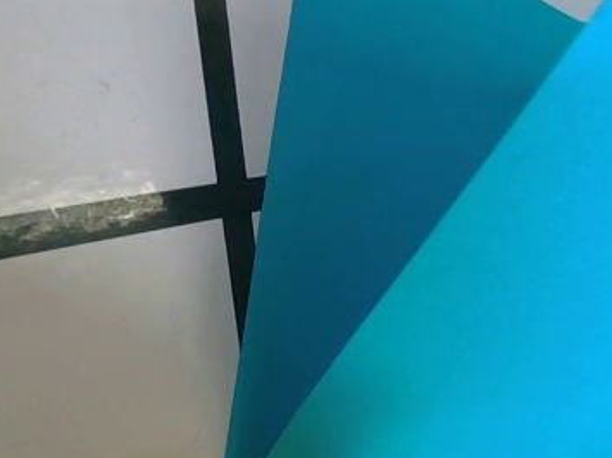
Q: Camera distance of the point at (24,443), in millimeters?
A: 68 millimeters
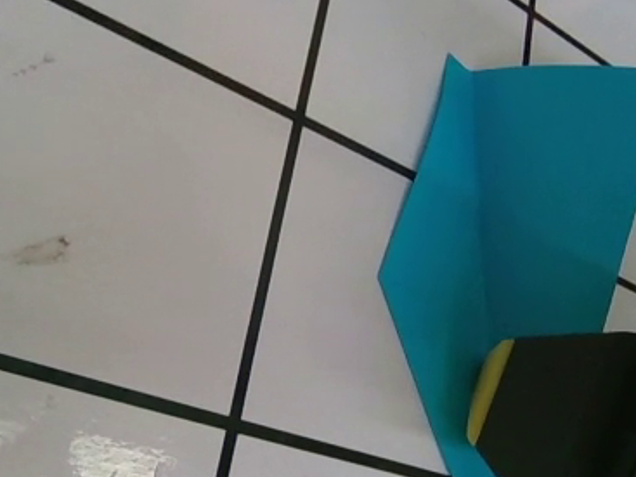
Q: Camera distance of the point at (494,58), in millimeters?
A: 291 millimeters
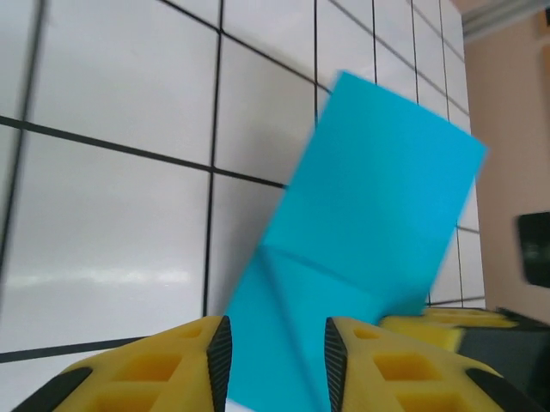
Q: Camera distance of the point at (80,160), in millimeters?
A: 167 millimeters
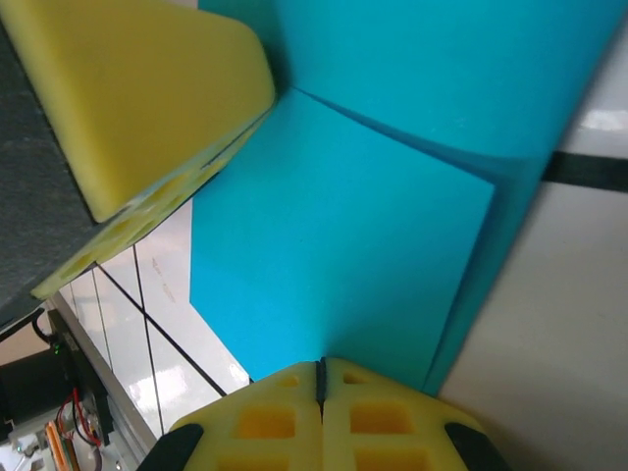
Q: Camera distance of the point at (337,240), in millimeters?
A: 79 millimeters
